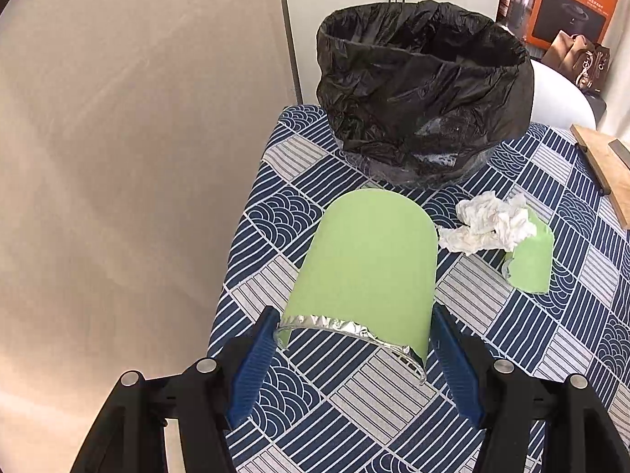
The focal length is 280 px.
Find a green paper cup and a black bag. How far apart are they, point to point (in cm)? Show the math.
Green paper cup: pixel (368, 271), depth: about 9.9 cm
Black bag: pixel (422, 88), depth: about 19.4 cm
Offset in the image plane: about 13.9 cm
Depth offset = 19.4 - 9.9 = 9.5 cm
Total distance = sqrt(offset in the image plane^2 + depth offset^2) = sqrt(13.9^2 + 9.5^2) = 16.8 cm
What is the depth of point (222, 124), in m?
0.599
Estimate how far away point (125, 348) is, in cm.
28.8
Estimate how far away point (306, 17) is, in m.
0.991
